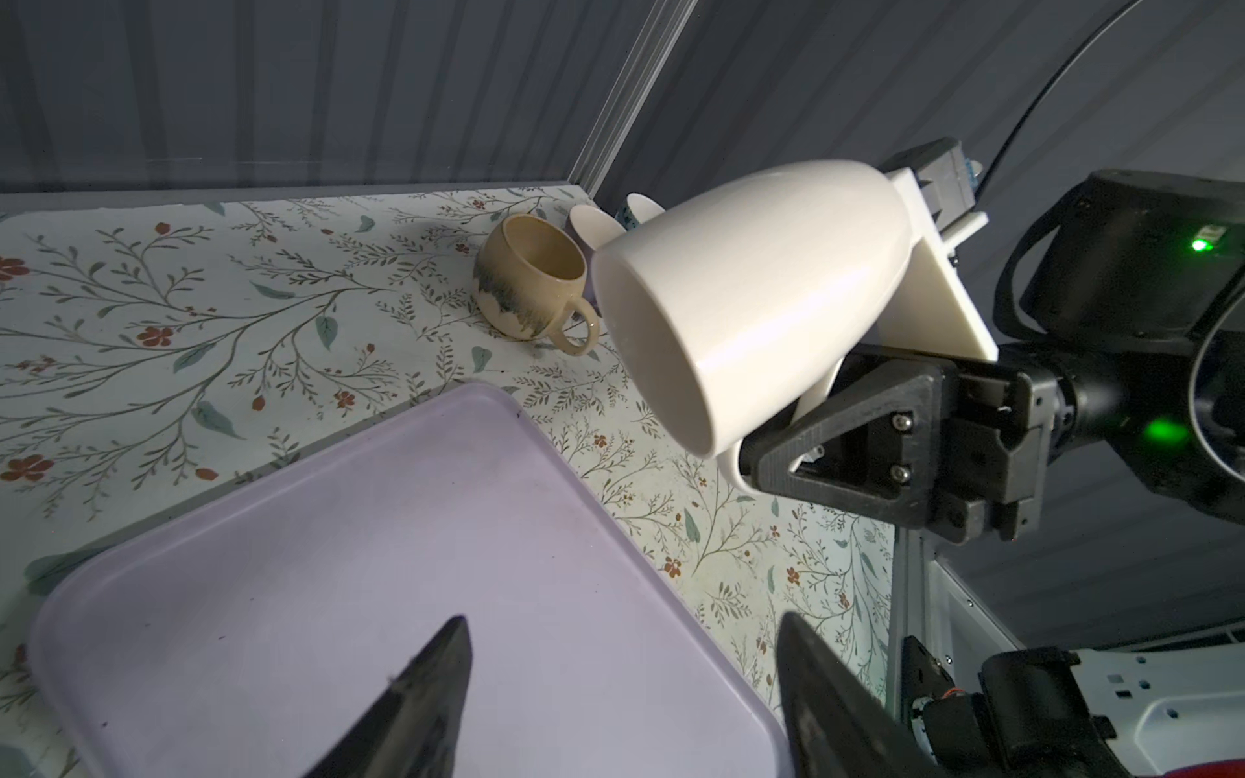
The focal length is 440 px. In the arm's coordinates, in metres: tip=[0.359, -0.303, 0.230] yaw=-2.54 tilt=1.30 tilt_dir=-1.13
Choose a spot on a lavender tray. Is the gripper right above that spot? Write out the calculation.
Lavender tray: pixel (338, 572)
Where the gripper would land: (415, 770)
Error right in the picture: about -0.069 m
Error up in the picture: about 0.080 m
Picture right, in the arm's axes = (cos(yaw), sin(yaw)) = (cos(-2.54), sin(-2.54)) = (-0.824, -0.566)
Picture up, in the arm's axes = (-sin(yaw), cos(yaw)) = (0.566, -0.824)
Move = error right * picture right + error up * picture up = -0.069 * (-0.824, -0.566) + 0.080 * (0.566, -0.824) = (0.102, -0.027) m
Target = tip + move = (0.359, -0.303) + (0.102, -0.027) = (0.461, -0.330) m
Length of the move = sqrt(0.102^2 + (-0.027)^2) = 0.106 m
Lined up (within 0.02 m)? 0.106 >= 0.02, so no
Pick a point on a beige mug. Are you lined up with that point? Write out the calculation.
Beige mug: pixel (532, 282)
Where the gripper would land: (415, 770)
Error right in the picture: about -0.013 m, after correcting for the viewing angle (in raw pixels, the point is right of the landing spot)
Error up in the picture: about 0.297 m
Picture right, in the arm's axes = (cos(yaw), sin(yaw)) = (cos(-2.54), sin(-2.54)) = (-0.824, -0.566)
Picture up, in the arm's axes = (-sin(yaw), cos(yaw)) = (0.566, -0.824)
Move = error right * picture right + error up * picture up = -0.013 * (-0.824, -0.566) + 0.297 * (0.566, -0.824) = (0.179, -0.237) m
Target = tip + move = (0.359, -0.303) + (0.179, -0.237) = (0.538, -0.540) m
Length of the move = sqrt(0.179^2 + (-0.237)^2) = 0.297 m
Lined up (within 0.02 m)? 0.297 >= 0.02, so no
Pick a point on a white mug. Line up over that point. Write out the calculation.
White mug: pixel (741, 297)
Where the gripper would land: (415, 770)
Error right in the picture: about 0.017 m
Error up in the picture: about 0.078 m
Picture right, in the arm's axes = (cos(yaw), sin(yaw)) = (cos(-2.54), sin(-2.54)) = (-0.824, -0.566)
Picture up, in the arm's axes = (-sin(yaw), cos(yaw)) = (0.566, -0.824)
Move = error right * picture right + error up * picture up = 0.017 * (-0.824, -0.566) + 0.078 * (0.566, -0.824) = (0.030, -0.074) m
Target = tip + move = (0.359, -0.303) + (0.030, -0.074) = (0.389, -0.377) m
Length of the move = sqrt(0.030^2 + (-0.074)^2) = 0.080 m
Lined up to begin with (within 0.02 m)? 0.080 >= 0.02, so no
